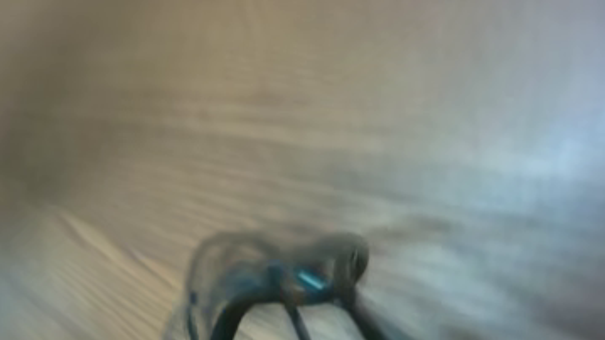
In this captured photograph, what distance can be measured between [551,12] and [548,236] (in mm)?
93

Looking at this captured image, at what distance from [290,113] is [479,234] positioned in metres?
0.113

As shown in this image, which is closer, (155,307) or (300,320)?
(300,320)

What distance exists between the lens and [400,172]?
271 mm

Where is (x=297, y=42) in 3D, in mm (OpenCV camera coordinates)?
(-4, -69, 301)

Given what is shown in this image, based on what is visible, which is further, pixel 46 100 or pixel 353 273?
pixel 46 100

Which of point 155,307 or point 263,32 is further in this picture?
point 155,307

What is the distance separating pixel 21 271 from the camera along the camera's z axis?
0.409 metres

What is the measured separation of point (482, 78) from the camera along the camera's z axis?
25.6cm

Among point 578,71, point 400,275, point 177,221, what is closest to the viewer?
point 578,71

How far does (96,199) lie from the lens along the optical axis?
37.1cm

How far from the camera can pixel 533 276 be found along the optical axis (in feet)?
0.794

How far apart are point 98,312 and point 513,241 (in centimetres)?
26.7

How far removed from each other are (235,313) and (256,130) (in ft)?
0.347

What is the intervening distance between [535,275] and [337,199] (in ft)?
0.308

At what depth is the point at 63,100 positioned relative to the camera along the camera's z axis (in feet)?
1.293

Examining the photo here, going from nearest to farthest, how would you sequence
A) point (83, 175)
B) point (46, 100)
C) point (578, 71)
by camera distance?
point (578, 71), point (83, 175), point (46, 100)

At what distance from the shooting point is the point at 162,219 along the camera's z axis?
34.0 centimetres

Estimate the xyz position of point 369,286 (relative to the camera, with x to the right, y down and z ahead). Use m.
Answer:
(0.032, 0.057, 0.274)

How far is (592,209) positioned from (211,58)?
211mm

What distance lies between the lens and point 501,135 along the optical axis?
0.824 ft

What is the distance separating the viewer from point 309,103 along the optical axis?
296 mm

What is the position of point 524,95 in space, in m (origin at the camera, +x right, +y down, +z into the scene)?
(0.092, -0.032, 0.248)
